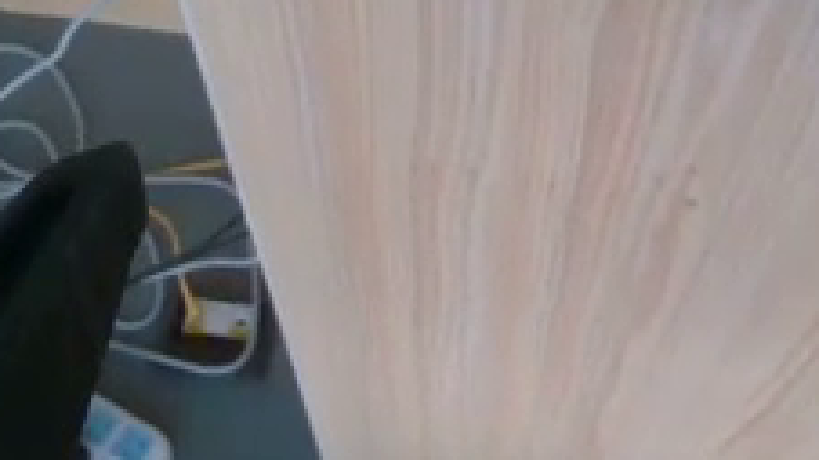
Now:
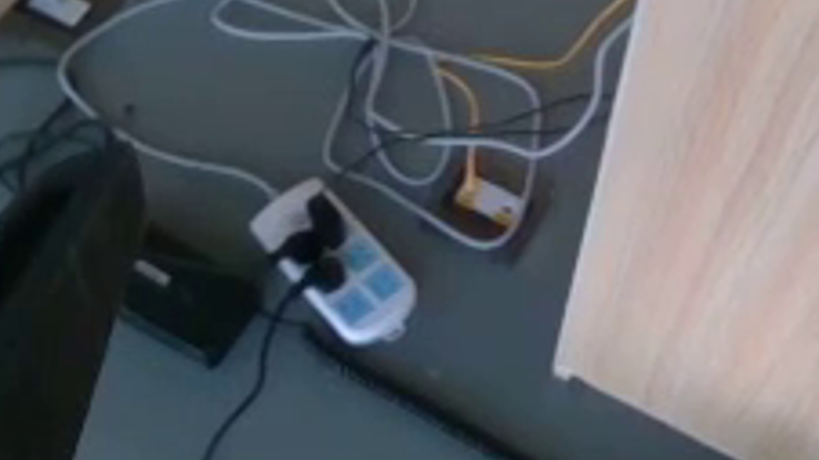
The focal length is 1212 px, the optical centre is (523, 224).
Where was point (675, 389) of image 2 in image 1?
out of view
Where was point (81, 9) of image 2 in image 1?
out of view
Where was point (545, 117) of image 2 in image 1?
hidden
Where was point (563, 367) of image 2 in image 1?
out of view
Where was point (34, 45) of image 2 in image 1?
out of view
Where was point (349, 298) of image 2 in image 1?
out of view
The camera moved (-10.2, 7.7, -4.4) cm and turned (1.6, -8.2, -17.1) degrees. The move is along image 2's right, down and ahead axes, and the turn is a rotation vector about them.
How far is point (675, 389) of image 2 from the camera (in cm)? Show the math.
Same point in image 1: out of view, so can't triangulate
Estimated depth ≈ 95.7 cm
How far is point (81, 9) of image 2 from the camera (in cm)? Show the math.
Same point in image 1: out of view, so can't triangulate
Estimated depth ≈ 119.3 cm
